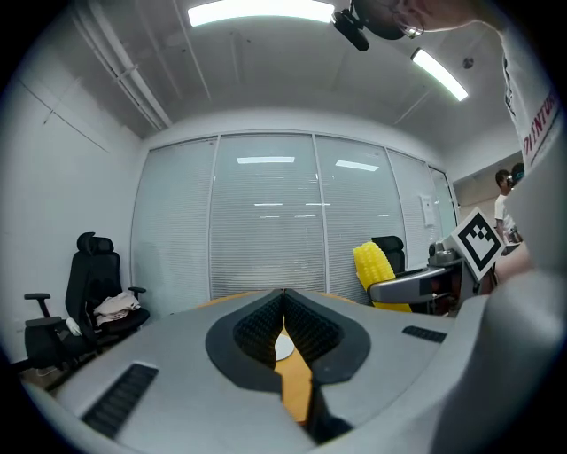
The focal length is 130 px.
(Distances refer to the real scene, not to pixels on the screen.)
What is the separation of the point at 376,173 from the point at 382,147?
0.53 m

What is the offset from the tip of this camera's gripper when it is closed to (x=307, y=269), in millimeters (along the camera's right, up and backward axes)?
(219, -346, -1060)

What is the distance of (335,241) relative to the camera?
1218 millimetres

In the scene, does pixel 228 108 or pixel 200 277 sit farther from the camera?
pixel 228 108

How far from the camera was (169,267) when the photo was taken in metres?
1.08

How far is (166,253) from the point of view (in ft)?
3.61

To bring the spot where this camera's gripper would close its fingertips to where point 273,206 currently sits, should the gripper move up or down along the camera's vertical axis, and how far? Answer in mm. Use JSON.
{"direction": "up", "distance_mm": 232}

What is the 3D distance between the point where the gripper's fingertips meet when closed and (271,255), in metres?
1.09

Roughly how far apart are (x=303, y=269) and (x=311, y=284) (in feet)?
0.53

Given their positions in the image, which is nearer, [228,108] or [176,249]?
[176,249]

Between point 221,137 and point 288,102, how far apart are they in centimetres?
106.2

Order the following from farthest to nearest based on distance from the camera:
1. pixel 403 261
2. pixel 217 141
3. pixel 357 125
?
1. pixel 357 125
2. pixel 217 141
3. pixel 403 261

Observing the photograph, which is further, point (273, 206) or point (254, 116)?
point (254, 116)

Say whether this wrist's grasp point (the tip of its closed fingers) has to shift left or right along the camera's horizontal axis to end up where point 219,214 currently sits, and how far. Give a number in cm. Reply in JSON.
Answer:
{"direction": "left", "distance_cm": 60.9}

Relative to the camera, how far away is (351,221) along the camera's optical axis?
1.26 meters

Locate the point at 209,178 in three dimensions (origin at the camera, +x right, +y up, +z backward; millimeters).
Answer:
(-755, 481, -1239)

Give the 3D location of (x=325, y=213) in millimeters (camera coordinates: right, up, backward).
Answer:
(412, 116, -1254)

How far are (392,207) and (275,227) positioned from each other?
4.626ft

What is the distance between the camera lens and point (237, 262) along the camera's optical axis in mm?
1145

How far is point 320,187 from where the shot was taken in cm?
129.1

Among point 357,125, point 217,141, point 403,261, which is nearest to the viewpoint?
point 403,261

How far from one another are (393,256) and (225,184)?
1847 millimetres

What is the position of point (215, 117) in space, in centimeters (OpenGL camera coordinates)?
(-87.5, 140.8, -135.7)

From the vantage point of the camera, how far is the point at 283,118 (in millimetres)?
1415

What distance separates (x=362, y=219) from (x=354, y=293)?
0.75 metres

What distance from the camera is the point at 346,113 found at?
1531 mm

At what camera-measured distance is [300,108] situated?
146.5cm
